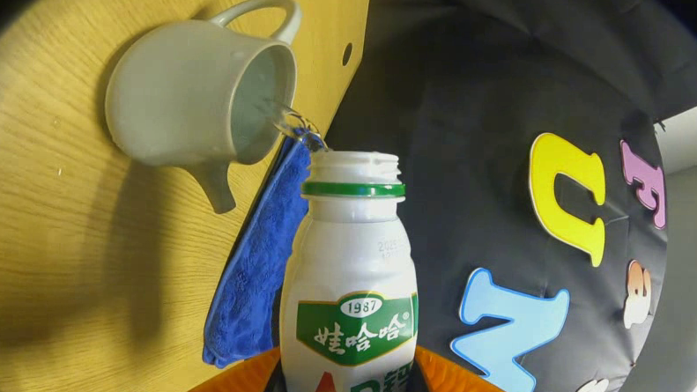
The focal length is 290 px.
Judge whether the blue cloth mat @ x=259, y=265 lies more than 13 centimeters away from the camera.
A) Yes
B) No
A
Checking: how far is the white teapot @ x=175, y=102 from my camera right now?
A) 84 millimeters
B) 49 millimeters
A
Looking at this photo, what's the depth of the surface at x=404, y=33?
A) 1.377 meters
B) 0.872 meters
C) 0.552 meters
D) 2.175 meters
C
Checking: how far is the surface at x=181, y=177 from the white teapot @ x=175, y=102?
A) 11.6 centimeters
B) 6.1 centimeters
A
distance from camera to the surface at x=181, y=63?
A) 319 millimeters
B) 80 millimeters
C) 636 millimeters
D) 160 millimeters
B
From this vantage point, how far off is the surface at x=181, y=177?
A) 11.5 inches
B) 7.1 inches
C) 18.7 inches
B
